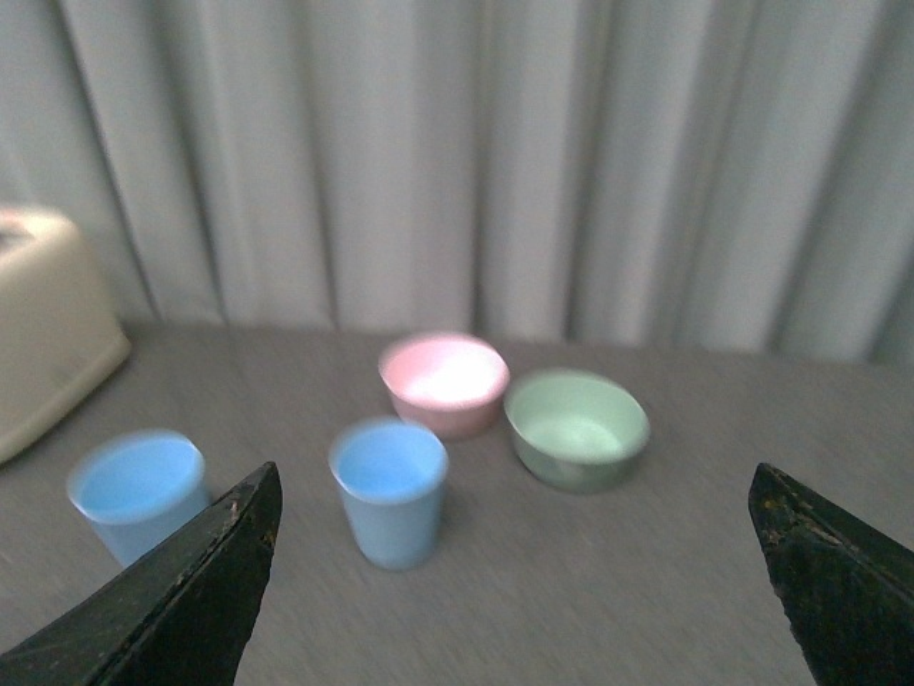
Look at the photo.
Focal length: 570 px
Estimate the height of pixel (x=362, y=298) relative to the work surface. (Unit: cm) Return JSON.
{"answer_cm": 4.1}
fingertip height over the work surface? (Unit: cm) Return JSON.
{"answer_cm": 27.7}
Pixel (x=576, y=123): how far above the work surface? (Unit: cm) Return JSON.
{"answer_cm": 24.8}
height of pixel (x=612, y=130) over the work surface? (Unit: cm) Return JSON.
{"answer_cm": 23.5}
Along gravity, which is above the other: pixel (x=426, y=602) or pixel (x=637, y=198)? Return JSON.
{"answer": "pixel (x=637, y=198)"}
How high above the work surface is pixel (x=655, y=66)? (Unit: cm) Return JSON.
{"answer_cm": 29.9}
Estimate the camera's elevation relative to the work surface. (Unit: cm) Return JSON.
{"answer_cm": 34.8}
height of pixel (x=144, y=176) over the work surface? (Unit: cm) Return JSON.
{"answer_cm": 19.2}
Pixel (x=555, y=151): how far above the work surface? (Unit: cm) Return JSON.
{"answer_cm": 22.0}
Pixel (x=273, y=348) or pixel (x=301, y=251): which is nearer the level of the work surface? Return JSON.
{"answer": "pixel (x=273, y=348)"}
